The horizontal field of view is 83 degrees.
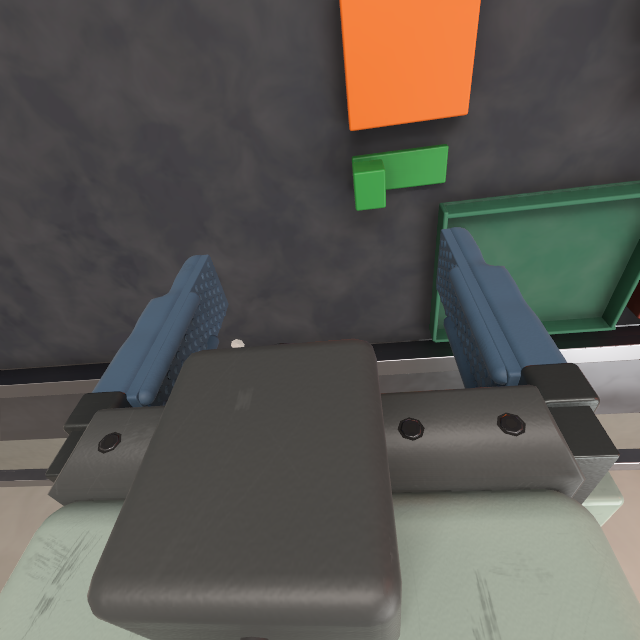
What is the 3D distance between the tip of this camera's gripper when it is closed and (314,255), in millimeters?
272

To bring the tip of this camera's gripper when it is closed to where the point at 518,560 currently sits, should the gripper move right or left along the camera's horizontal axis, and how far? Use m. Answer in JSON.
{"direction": "right", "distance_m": 0.025}

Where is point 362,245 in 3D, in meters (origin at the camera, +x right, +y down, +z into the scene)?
(0.049, -0.085, 0.412)

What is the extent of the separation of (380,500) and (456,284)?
3.63 inches

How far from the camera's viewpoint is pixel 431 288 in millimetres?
448

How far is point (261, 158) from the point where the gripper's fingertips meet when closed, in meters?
0.247

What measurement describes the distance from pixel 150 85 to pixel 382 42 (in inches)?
7.92

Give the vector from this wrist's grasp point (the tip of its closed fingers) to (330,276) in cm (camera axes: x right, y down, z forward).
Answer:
(1.1, -3.2, 28.5)

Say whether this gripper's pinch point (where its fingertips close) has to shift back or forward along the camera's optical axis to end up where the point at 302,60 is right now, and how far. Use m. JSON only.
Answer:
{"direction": "forward", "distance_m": 0.144}

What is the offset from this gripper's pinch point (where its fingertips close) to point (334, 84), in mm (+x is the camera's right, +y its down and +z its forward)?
(10, -182, 155)

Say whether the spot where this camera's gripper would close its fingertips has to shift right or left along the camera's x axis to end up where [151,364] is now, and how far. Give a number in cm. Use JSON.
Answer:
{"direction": "left", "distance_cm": 5.2}

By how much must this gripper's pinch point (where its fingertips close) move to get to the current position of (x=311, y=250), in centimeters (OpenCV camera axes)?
(-1.2, -5.9, 26.2)

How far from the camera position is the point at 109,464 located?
0.071 metres

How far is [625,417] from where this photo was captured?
1.958 m

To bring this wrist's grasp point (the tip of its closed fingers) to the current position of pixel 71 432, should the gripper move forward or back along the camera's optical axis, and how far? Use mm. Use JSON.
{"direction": "back", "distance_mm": 66}

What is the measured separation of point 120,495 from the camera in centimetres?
6.6

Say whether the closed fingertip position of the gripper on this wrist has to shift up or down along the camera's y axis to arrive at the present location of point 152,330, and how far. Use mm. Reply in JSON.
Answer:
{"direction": "down", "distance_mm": 25}

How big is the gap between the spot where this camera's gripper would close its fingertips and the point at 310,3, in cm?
25.3

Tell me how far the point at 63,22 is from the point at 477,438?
418 mm

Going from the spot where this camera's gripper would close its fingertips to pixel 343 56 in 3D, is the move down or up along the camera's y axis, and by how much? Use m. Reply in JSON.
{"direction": "up", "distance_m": 0.196}
